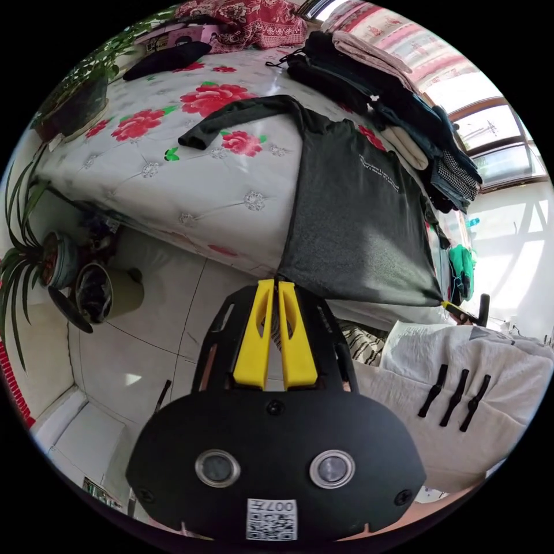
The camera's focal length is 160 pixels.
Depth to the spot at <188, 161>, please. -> Measured from the camera, the spot at <188, 161> is 213 millimetres away.
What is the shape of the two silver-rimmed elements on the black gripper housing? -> They are circular.
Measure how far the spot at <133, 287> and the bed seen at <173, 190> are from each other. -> Straight-line distance, the spot at <133, 287> to the bed seen at <173, 190>: 897 millimetres.
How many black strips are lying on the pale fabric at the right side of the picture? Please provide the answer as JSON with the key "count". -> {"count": 3}
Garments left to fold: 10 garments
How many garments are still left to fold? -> 10 garments
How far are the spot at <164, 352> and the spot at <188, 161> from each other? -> The distance of the spot at <164, 352> from the spot at <188, 161> is about 1162 millimetres.
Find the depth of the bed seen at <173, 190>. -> The camera sees the bed seen at <173, 190> at a depth of 210 millimetres.
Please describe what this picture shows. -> A fisheye view from a black gripper with yellow fingers shows a dark long-sleeved shirt spread over a floral-covered bed, with folded clothes, potted plants and a tiled floor around it.
